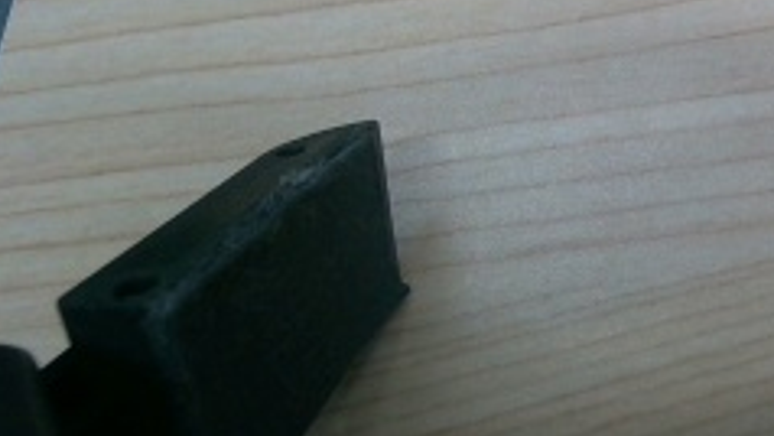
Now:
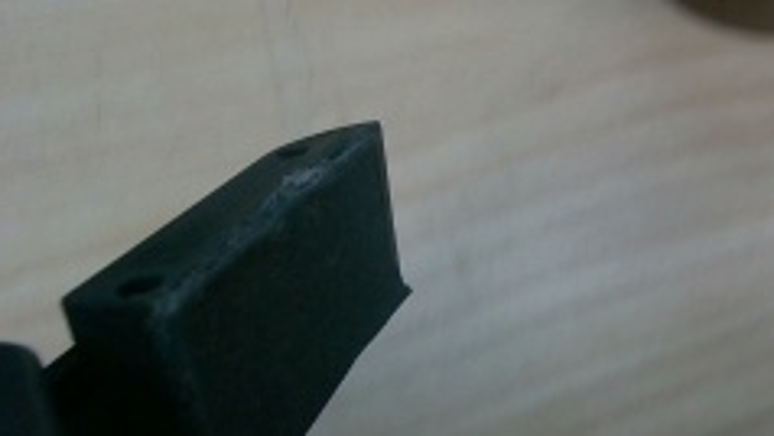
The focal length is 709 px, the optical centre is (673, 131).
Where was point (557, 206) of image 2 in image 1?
out of view
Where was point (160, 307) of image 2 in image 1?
on the gripper
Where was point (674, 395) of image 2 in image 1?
out of view
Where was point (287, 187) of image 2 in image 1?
on the gripper
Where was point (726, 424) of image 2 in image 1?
out of view
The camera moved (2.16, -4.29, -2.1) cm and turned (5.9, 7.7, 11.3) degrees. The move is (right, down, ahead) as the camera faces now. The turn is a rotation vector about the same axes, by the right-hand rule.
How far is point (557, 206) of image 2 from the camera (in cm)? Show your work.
In image 1: out of view, so can't triangulate
Depth by eye ≈ 15.2 cm
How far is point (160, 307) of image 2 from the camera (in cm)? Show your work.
In image 1: it moves with the camera, so can't triangulate
Depth by eye ≈ 5.2 cm
